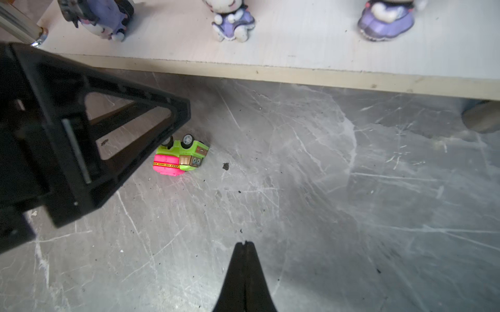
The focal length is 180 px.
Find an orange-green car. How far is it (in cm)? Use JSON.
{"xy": [179, 156], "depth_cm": 16.8}
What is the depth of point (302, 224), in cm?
15.3
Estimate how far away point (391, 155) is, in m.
0.156
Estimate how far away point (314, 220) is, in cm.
15.2
